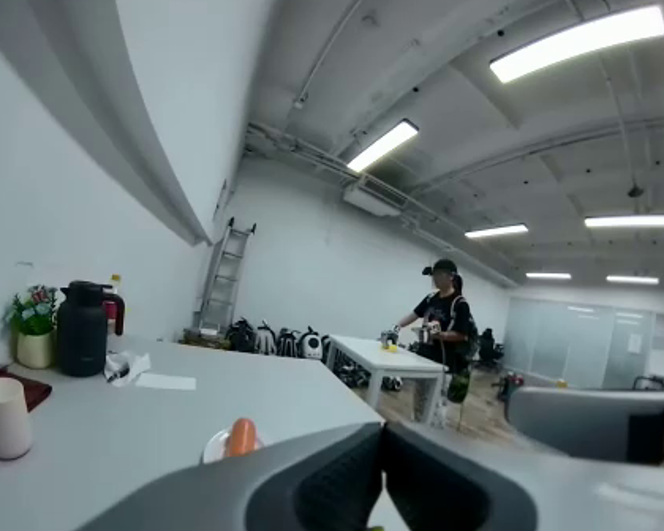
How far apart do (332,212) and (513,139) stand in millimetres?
2877

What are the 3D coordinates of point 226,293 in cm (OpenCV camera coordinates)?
(-151.2, 36.4, 337.6)

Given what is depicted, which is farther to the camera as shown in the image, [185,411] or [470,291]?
[470,291]

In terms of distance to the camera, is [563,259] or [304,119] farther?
[563,259]

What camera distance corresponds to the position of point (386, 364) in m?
1.195

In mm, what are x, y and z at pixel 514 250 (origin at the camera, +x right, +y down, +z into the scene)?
(4633, -546, 5116)

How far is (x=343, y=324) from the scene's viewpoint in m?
3.975

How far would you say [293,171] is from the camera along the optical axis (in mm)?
3931

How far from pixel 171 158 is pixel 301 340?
281.0 centimetres

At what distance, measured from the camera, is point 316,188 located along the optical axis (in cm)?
406.4

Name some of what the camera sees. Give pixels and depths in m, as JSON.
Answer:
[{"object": "food", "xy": [241, 438], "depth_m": 0.349}]

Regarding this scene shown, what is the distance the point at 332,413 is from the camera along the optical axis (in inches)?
22.20

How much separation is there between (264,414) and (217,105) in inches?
65.06

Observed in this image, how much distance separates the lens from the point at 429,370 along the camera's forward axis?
4.161 feet

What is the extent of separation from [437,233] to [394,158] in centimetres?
184.2

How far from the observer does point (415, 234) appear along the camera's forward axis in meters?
4.778

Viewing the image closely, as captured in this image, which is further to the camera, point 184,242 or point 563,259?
point 563,259

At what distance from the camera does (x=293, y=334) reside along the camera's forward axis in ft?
10.680
